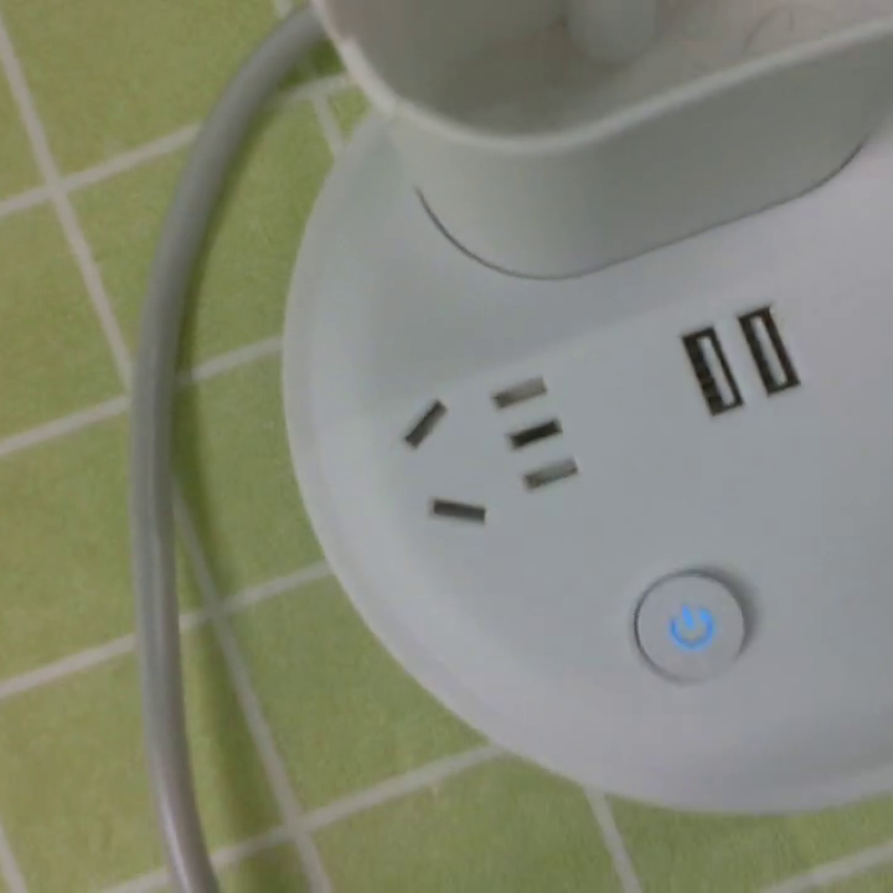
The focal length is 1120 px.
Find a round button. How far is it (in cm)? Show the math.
Position in the image: (690, 612)
Endpoints: (636, 627), (744, 627)
Span in pixels = 744 − 636 = 108 px
Actual span ≈ 1.5 cm
Distance from the camera = focal length × actual span / span in pixels = 1120 × 1.5 / 108 = 15.6 cm
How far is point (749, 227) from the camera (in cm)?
15.6
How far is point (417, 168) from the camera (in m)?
0.128
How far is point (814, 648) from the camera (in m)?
0.156
